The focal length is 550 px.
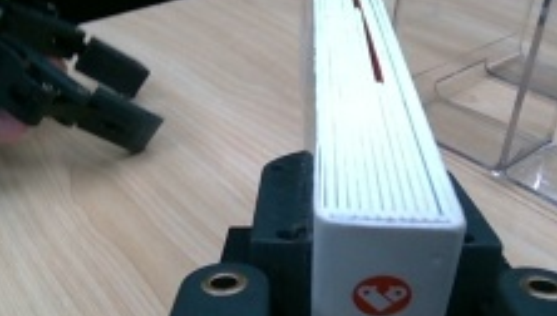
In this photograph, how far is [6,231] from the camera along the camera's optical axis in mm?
254

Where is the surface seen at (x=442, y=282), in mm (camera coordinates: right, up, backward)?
(21, -16, -69)

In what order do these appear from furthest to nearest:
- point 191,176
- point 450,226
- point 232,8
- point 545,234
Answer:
point 232,8, point 191,176, point 545,234, point 450,226

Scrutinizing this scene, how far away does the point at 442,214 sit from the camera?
0.066 m

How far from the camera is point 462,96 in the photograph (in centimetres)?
34.7

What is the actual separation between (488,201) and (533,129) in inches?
1.79

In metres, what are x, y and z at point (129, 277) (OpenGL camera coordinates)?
(-0.062, -0.050, -0.228)

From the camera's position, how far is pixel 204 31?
17.55 inches

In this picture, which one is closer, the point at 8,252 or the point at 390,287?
the point at 390,287

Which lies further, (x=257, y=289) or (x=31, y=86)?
(x=31, y=86)

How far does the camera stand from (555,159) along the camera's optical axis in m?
0.285

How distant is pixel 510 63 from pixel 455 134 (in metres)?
0.112

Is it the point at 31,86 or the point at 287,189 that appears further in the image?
the point at 31,86

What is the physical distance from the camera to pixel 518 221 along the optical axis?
246mm

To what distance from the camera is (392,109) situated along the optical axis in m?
0.088

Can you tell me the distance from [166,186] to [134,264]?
5.4 centimetres

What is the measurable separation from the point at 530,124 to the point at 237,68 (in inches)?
7.93

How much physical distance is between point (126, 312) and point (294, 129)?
147 mm

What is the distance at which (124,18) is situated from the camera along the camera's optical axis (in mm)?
474

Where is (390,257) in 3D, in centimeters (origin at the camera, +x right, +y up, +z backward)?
(1.4, -1.2, -6.7)

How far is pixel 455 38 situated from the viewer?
32.7 centimetres

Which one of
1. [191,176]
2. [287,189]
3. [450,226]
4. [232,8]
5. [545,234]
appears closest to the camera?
[450,226]
